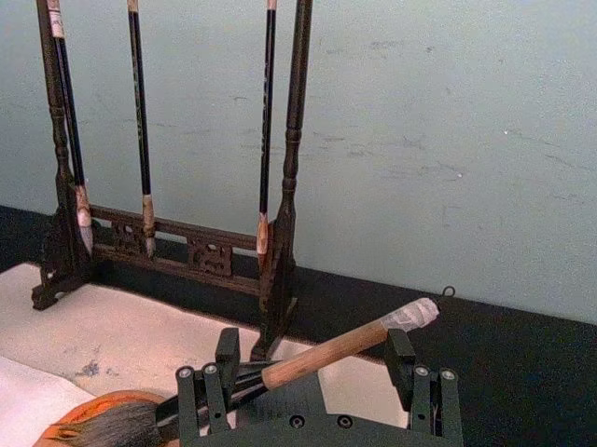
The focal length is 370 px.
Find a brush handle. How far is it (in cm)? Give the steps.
Location: (420, 312)
Edges: (263, 380), (436, 306)
Size in the image = √((436 - 263)² + (380 - 306)²) = 188 px
Actual size ≈ 11.9 cm
Distance = focal length × actual size / size in the image = 370 × 11.9 / 188 = 23.4 cm
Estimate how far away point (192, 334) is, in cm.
37.1
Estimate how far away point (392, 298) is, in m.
0.450
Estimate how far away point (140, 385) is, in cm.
31.9
